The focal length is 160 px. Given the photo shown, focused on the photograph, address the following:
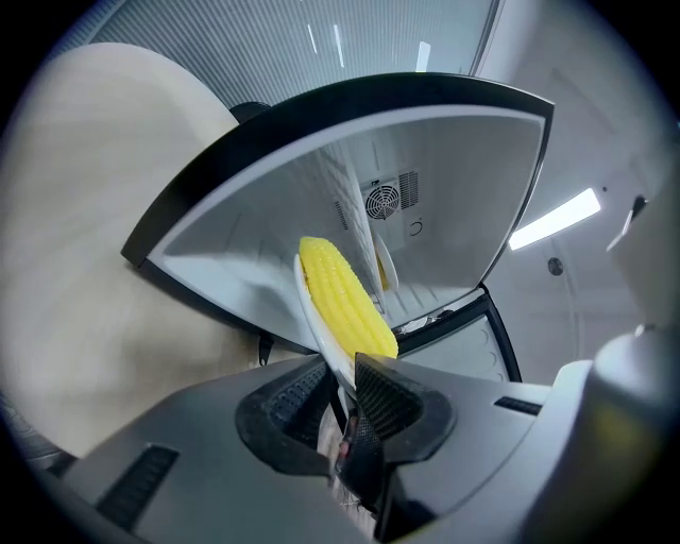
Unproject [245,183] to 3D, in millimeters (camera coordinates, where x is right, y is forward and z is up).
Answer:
(-54, 76, 51)

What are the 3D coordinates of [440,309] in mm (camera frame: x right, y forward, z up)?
(231, 338, -85)

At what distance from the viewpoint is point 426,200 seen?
1.154 ft

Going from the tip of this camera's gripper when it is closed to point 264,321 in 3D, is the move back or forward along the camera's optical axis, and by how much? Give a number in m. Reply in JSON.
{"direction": "forward", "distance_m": 0.091}

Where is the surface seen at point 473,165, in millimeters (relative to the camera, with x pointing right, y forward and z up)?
(215, 188, 177)

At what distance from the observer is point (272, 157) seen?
0.230ft

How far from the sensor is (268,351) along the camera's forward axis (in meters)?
0.223

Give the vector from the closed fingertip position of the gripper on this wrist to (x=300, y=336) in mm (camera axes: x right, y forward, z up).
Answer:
(-84, 168, -62)

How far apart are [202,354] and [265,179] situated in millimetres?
276

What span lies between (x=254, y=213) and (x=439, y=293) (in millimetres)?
437

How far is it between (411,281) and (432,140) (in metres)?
0.318

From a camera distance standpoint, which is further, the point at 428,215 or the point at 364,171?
the point at 428,215

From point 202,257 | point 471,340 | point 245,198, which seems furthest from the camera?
point 471,340

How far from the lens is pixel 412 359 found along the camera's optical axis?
0.307 meters

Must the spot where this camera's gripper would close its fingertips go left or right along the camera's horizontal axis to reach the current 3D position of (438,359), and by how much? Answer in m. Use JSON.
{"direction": "right", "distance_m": 0.203}

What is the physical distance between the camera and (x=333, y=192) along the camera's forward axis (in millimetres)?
296

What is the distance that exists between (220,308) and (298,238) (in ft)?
0.772

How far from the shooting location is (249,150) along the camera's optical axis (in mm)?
64

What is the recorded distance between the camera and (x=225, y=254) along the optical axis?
0.545ft

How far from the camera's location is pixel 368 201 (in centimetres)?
31.8

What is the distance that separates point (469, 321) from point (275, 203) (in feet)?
1.563

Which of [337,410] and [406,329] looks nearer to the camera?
[337,410]

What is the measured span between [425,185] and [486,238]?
178mm

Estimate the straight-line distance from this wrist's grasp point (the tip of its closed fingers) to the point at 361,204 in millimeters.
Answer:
125

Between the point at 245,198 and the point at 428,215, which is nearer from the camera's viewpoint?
the point at 245,198

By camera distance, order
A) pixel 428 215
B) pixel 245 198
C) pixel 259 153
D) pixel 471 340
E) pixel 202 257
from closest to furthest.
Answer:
pixel 259 153, pixel 202 257, pixel 245 198, pixel 471 340, pixel 428 215

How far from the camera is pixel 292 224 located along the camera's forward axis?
0.321m
